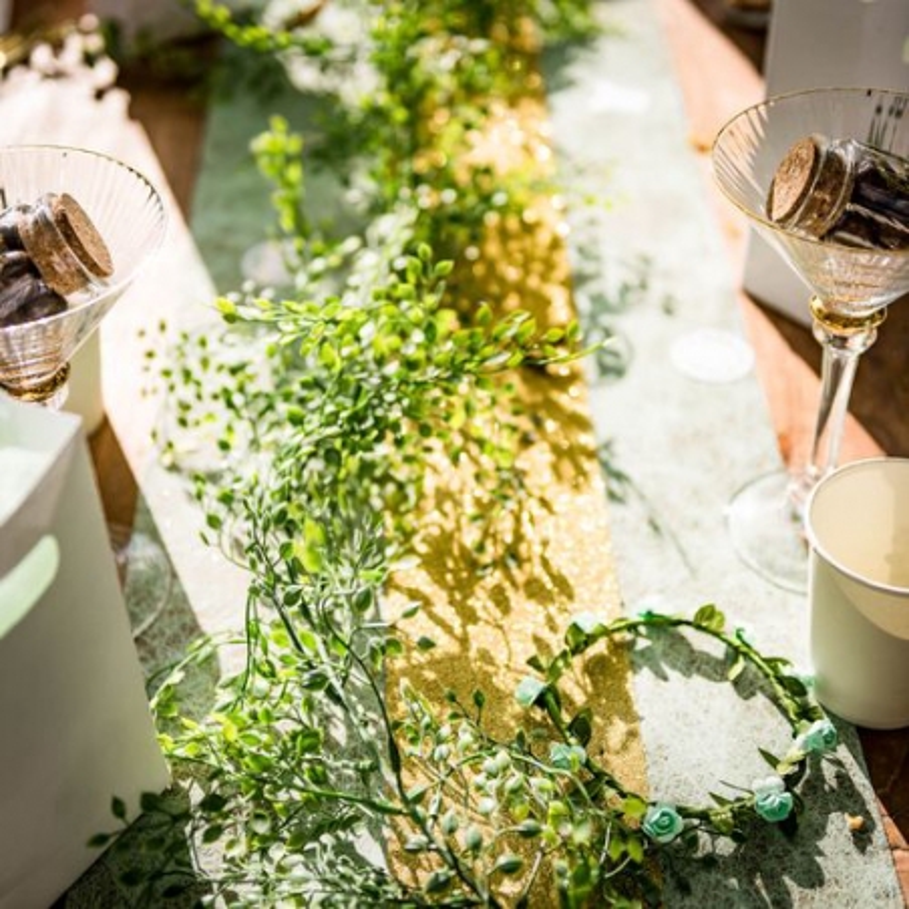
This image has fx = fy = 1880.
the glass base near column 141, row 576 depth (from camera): 967 millimeters.
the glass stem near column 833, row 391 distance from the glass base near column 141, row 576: 362 millimeters.
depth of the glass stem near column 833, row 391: 918 millimeters.
